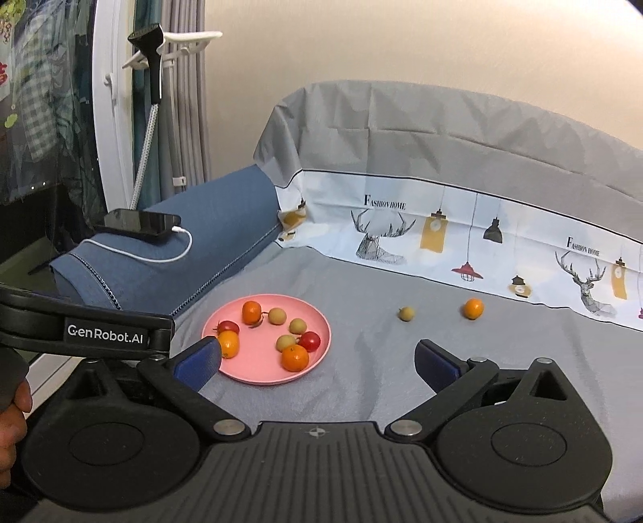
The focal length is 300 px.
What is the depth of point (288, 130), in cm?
76.8
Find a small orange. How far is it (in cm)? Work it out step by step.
Location: (295, 358)
Opposite edges: (281, 358), (309, 358)
Apparent span = 309 − 281 = 28 px
Actual span ≈ 3.8 cm
Depth = focal length × actual span ÷ apparent span = 300 × 3.8 ÷ 28 = 40.7 cm
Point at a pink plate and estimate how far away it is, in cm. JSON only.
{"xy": [257, 362], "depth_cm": 41.7}
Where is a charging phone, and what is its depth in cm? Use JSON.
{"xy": [146, 225], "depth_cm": 42.5}
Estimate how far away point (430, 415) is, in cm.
6.2
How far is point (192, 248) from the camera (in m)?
0.478
